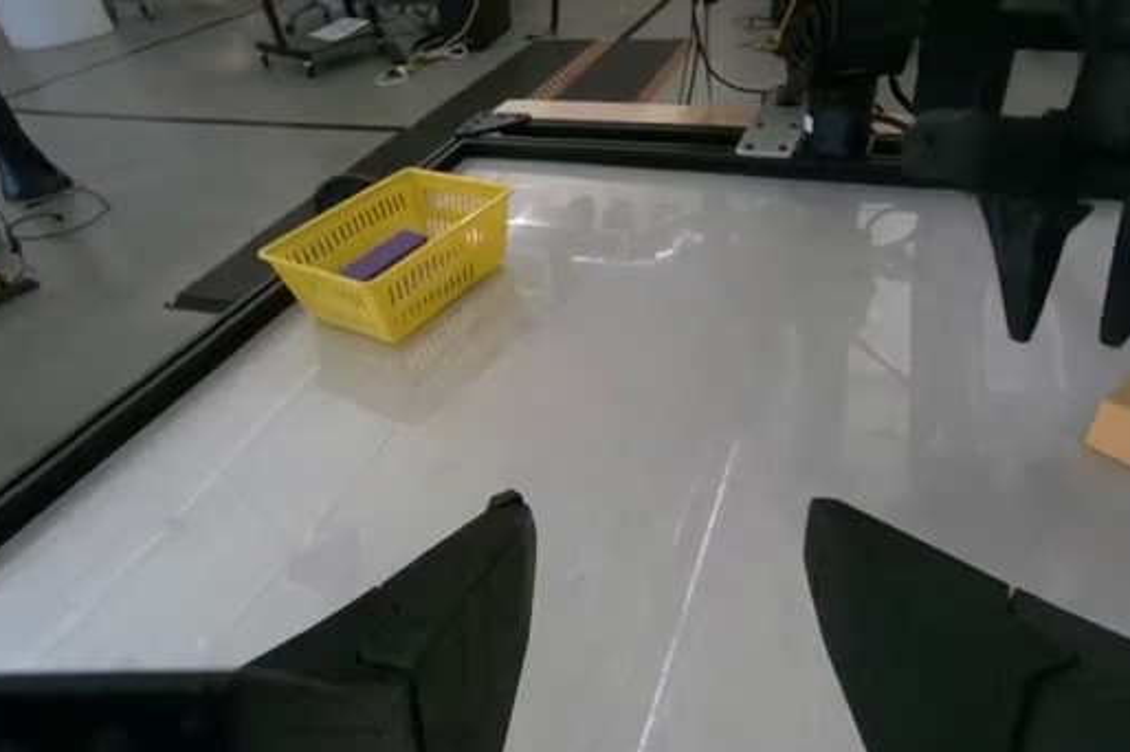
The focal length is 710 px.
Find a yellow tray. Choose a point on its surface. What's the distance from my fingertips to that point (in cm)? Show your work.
Where the fingertips would meet: pixel (674, 526), depth: about 11.0 cm
Yellow tray: pixel (399, 293), depth: about 46.7 cm
Ahead = object depth - fingertip depth = 46.7 - 11.0 = 35.7 cm
Right of the fingertips: about -14.8 cm
Down from the fingertips: about -9.0 cm
Total distance = sqrt(ahead^2 + right^2 + down^2) = sqrt(35.7^2 + (-14.8)^2 + (-9.0)^2) = 39.7 cm
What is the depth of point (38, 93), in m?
4.186
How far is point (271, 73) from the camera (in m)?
4.133
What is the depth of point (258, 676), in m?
0.038
